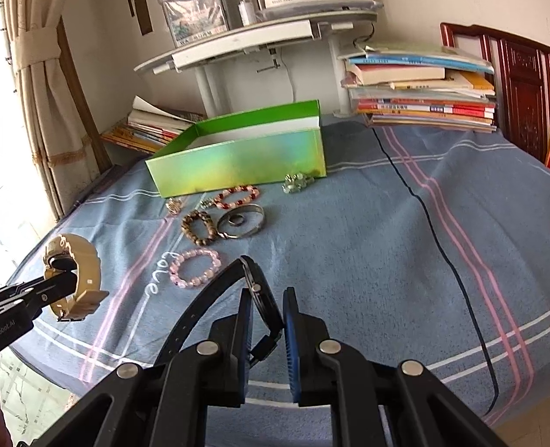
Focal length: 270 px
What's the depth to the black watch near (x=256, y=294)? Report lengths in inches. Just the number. 4.3
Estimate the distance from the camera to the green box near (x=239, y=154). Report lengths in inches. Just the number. 14.4
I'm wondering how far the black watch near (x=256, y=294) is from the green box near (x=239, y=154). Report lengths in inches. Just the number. 11.4
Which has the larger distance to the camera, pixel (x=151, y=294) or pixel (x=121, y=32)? pixel (x=121, y=32)
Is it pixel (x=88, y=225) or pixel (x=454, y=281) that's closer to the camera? pixel (x=454, y=281)
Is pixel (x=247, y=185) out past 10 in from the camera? yes
